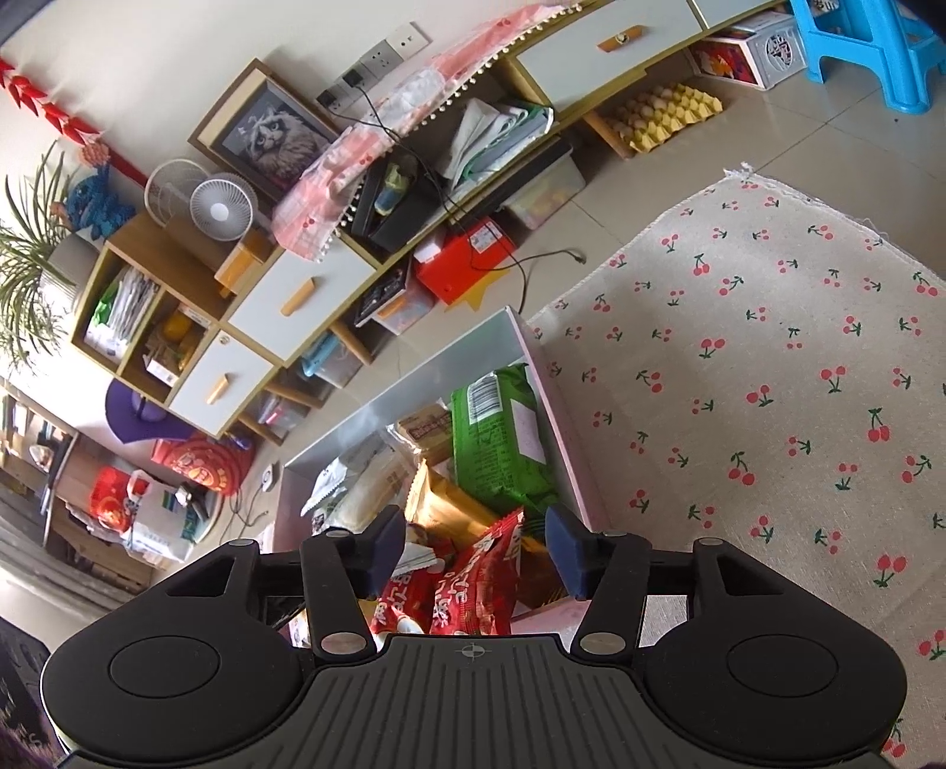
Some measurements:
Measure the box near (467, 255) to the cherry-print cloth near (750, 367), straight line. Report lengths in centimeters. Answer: around 86.2 cm
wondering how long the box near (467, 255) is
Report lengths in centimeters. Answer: around 21.9 cm
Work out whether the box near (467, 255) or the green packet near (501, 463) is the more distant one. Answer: the box
